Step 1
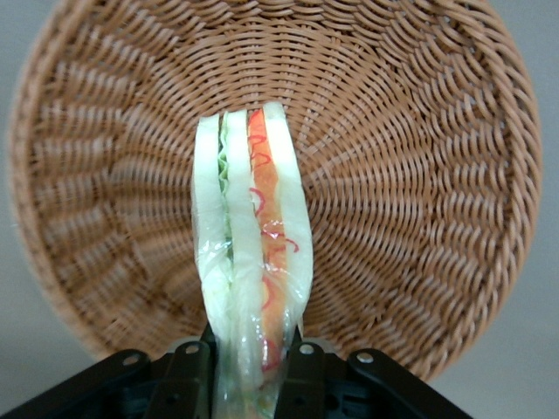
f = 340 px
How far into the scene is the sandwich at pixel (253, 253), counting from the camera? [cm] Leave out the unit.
14.6
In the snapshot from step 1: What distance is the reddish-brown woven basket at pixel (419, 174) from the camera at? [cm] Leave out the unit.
22.0
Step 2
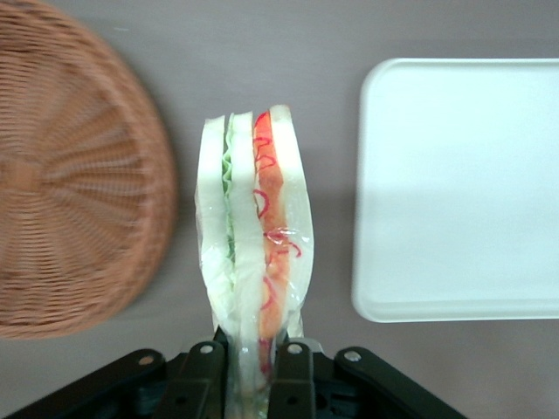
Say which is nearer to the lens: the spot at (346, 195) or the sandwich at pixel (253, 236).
sandwich at pixel (253, 236)
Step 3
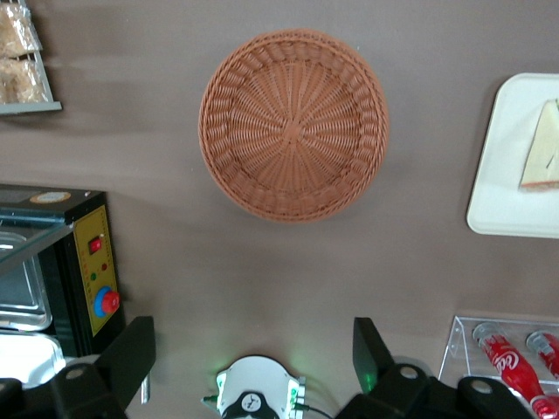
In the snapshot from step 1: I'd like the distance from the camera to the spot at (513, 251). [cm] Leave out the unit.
18.6
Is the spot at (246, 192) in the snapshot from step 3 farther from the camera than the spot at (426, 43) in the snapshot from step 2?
yes
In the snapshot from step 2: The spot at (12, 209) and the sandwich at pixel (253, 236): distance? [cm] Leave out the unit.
31.5
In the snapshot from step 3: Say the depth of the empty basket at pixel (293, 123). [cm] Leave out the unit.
56.1
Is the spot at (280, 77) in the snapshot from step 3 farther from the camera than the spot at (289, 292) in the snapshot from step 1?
yes
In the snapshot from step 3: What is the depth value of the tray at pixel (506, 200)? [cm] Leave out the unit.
58.5
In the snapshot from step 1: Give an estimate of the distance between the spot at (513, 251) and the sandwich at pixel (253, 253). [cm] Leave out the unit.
14.6
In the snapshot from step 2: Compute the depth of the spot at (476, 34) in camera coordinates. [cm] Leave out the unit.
31.1
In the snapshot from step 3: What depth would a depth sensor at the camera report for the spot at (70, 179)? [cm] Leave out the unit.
64.1
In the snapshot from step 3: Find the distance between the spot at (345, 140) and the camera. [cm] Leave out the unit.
56.1
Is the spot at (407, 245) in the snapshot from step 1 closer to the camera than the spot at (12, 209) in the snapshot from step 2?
yes
